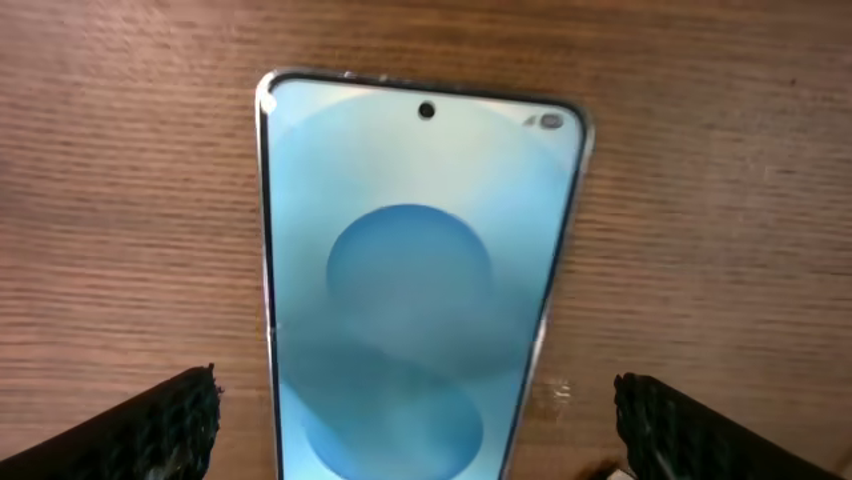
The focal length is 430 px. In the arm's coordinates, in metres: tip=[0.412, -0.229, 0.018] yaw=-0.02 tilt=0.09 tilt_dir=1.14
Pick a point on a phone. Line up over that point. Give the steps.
Phone: pixel (414, 268)
Spot straight below the gripper: (420, 336)
Gap right in the image ≈ -0.002 m
Gap up in the image ≈ 0.020 m
Image right, in the arm's axes = (cos(yaw), sin(yaw)) = (cos(-0.02), sin(-0.02)) = (1.000, -0.020)
Image up, in the arm's axes = (-sin(yaw), cos(yaw)) = (0.020, 1.000)
Move = gap right * image right + gap up * image up = -0.002 * (1.000, -0.020) + 0.020 * (0.020, 1.000) = (-0.002, 0.020) m
New position = tip + move = (0.412, -0.229) + (-0.002, 0.020) = (0.410, -0.209) m
Distance to move = sqrt((-0.002)^2 + 0.020^2) = 0.02010 m
Lined up before moving (within 0.02 m)? 0.02010 >= 0.02, so no
